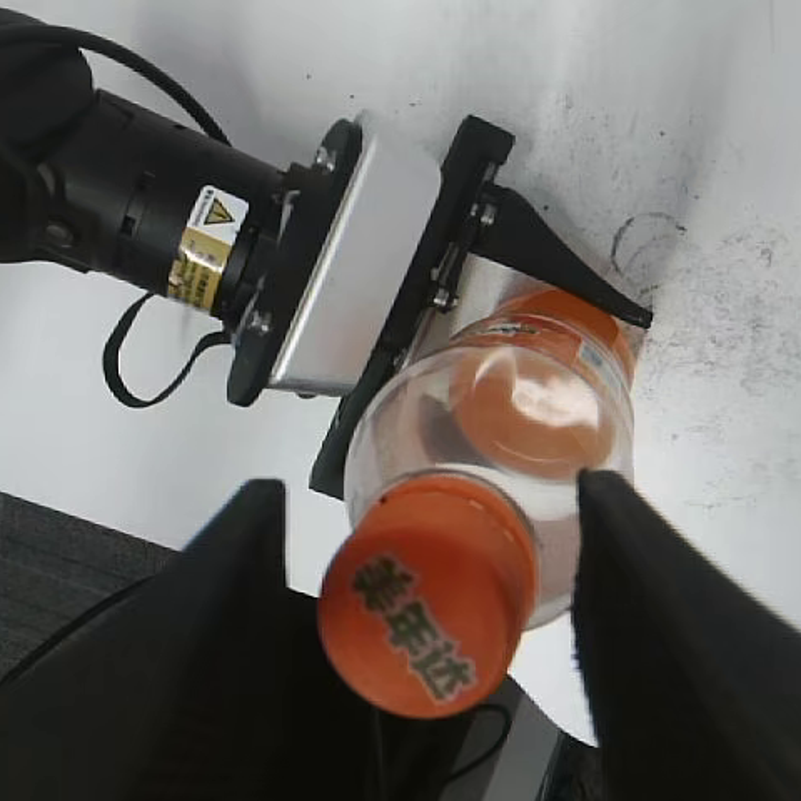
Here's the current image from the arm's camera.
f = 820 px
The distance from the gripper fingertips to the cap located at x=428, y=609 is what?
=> 17 mm
